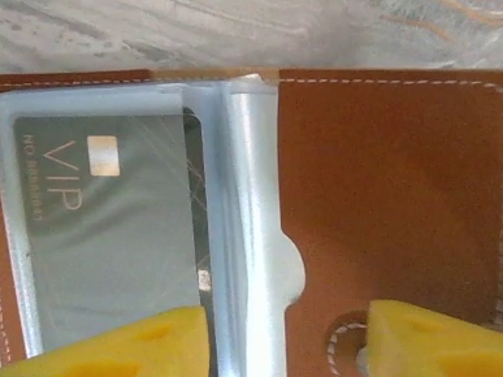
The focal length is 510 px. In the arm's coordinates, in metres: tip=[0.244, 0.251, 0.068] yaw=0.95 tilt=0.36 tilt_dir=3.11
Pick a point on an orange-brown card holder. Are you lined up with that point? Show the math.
Orange-brown card holder: at (398, 202)
Where the gripper would land: (313, 261)
Gap right in the image ≈ 0.020 m
Gap up in the image ≈ 0.017 m
Image right, in the arm's axes = (cos(yaw), sin(yaw)) = (cos(0.95), sin(0.95)) = (0.582, 0.813)
Image up, in the arm's axes = (-sin(yaw), cos(yaw)) = (-0.813, 0.582)
Move = gap right × image right + gap up × image up = 0.020 × (0.582, 0.813) + 0.017 × (-0.813, 0.582) = (-0.002, 0.026) m
Target = tip + move = (0.244, 0.251) + (-0.002, 0.026) = (0.242, 0.277) m
Distance to move = √((-0.002)² + 0.026²) = 0.026 m
Lined up (within 0.02 m)? 0.026 ≥ 0.02, so no
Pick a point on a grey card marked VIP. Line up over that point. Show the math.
Grey card marked VIP: at (99, 239)
Where the gripper would land: (313, 261)
Gap right in the image ≈ -0.060 m
Gap up in the image ≈ 0.001 m
Image right, in the arm's axes = (cos(yaw), sin(yaw)) = (cos(0.95), sin(0.95)) = (0.582, 0.813)
Image up, in the arm's axes = (-sin(yaw), cos(yaw)) = (-0.813, 0.582)
Move = gap right × image right + gap up × image up = -0.060 × (0.582, 0.813) + 0.001 × (-0.813, 0.582) = (-0.036, -0.048) m
Target = tip + move = (0.244, 0.251) + (-0.036, -0.048) = (0.208, 0.203) m
Distance to move = √((-0.036)² + (-0.048)²) = 0.060 m
Lined up already (within 0.02 m)? 0.060 ≥ 0.02, so no
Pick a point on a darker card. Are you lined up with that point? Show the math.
Darker card: at (195, 252)
Where the gripper would land: (313, 261)
Gap right in the image ≈ -0.032 m
Gap up in the image ≈ 0.000 m
Image right, in the arm's axes = (cos(yaw), sin(yaw)) = (cos(0.95), sin(0.95)) = (0.582, 0.813)
Image up, in the arm's axes = (-sin(yaw), cos(yaw)) = (-0.813, 0.582)
Move = gap right × image right + gap up × image up = -0.032 × (0.582, 0.813) + 0.000 × (-0.813, 0.582) = (-0.019, -0.026) m
Target = tip + move = (0.244, 0.251) + (-0.019, -0.026) = (0.225, 0.225) m
Distance to move = √((-0.019)² + (-0.026)²) = 0.032 m
Lined up (within 0.02 m)? 0.032 ≥ 0.02, so no
